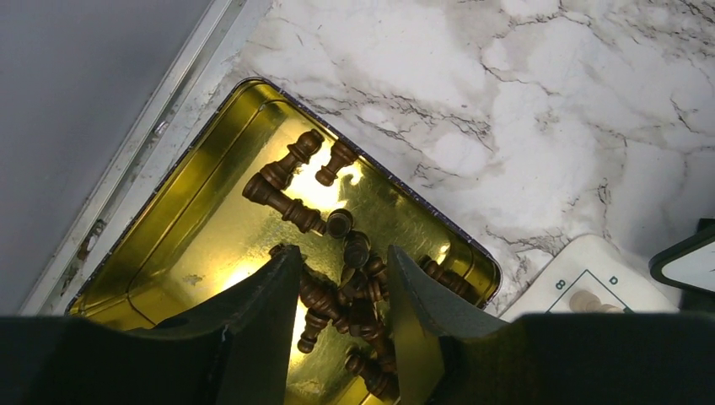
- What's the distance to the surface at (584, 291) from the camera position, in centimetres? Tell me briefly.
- About 23.8 centimeters from the camera.
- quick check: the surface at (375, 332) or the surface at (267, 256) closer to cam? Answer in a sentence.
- It's the surface at (375, 332).
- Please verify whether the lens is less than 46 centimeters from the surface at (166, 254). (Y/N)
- Y
